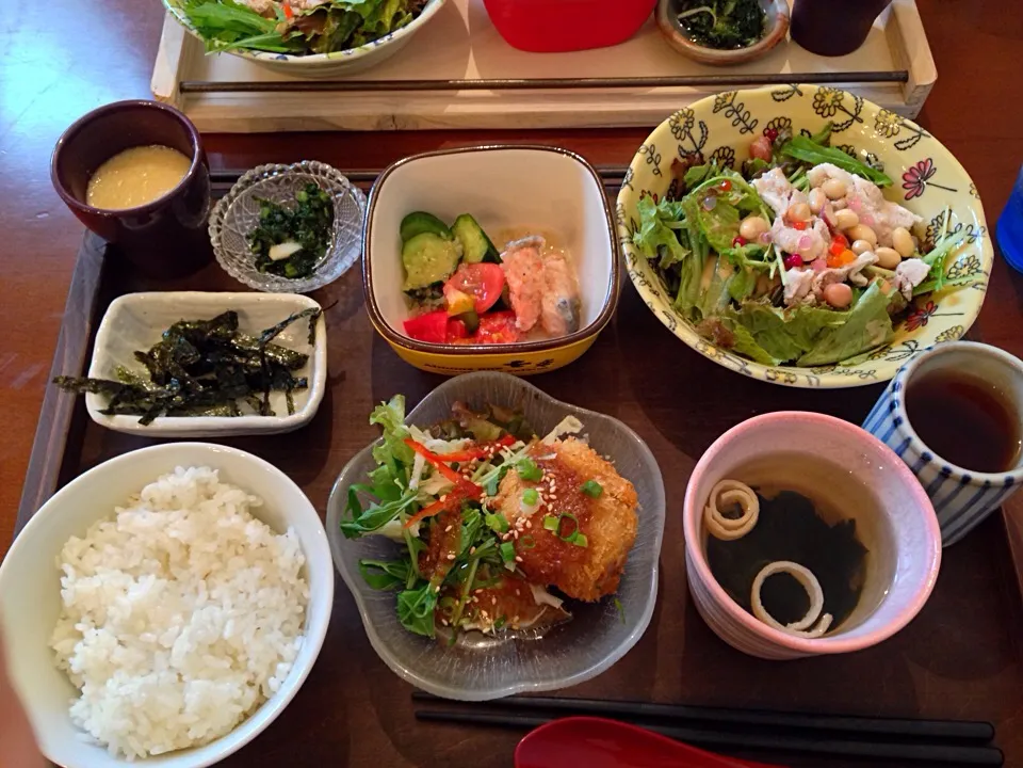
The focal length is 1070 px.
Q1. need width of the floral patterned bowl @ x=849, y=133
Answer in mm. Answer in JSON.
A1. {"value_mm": 164}

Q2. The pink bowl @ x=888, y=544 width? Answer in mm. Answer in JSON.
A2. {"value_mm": 95}

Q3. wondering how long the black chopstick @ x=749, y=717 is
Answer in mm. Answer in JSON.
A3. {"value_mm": 218}

